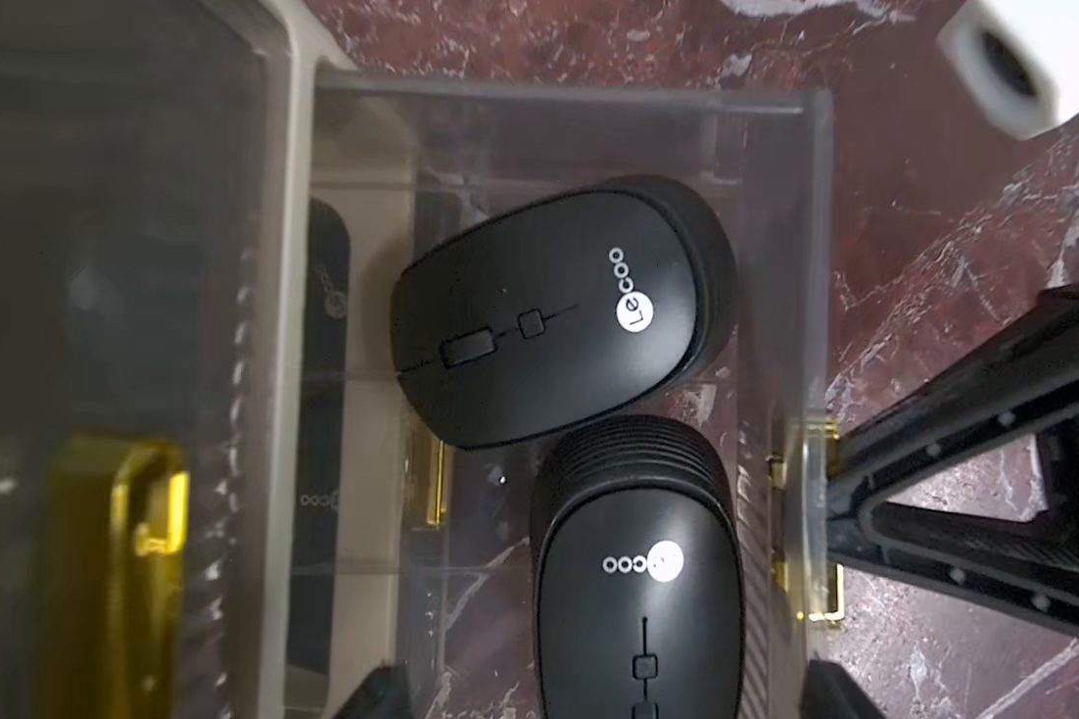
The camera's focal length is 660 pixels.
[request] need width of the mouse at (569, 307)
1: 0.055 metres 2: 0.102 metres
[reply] 1
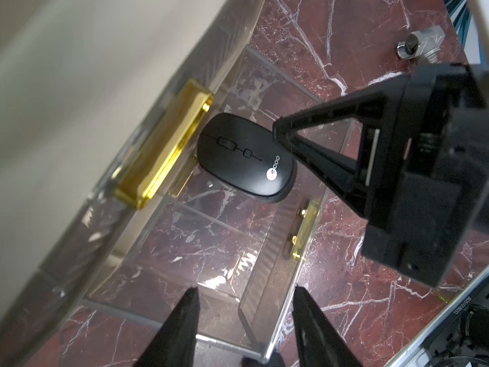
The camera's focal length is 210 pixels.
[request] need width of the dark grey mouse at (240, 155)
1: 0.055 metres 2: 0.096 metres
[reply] 1
